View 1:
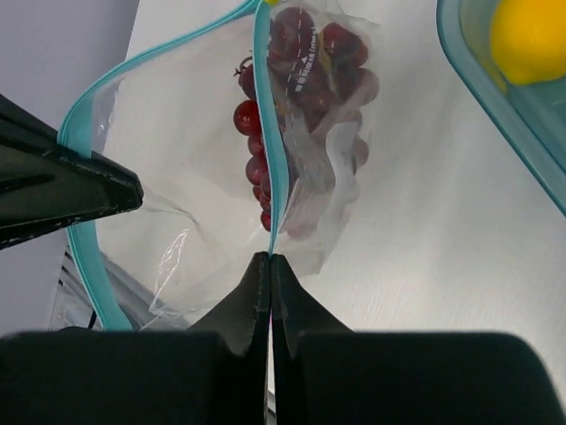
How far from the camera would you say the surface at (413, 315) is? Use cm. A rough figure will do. 35
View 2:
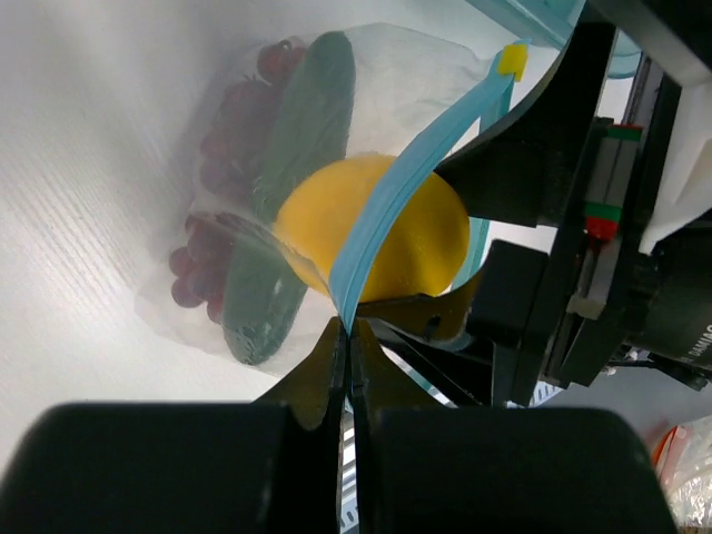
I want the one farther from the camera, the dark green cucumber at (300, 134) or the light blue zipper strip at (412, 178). dark green cucumber
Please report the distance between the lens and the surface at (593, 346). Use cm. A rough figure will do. 12
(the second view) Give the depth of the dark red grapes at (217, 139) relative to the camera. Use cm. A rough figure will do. 28
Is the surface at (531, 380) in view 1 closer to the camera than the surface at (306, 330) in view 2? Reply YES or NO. YES
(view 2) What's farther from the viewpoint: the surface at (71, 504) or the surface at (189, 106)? surface at (189, 106)
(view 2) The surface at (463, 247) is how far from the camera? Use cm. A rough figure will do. 19
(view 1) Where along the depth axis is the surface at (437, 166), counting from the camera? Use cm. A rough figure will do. 35
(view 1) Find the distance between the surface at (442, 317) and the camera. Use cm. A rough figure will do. 34
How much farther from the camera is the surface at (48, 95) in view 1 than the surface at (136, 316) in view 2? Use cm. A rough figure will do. 34
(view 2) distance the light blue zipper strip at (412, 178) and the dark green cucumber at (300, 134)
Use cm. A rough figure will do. 19
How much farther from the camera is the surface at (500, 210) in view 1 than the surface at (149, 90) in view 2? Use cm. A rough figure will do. 6
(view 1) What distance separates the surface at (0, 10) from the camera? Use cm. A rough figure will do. 56
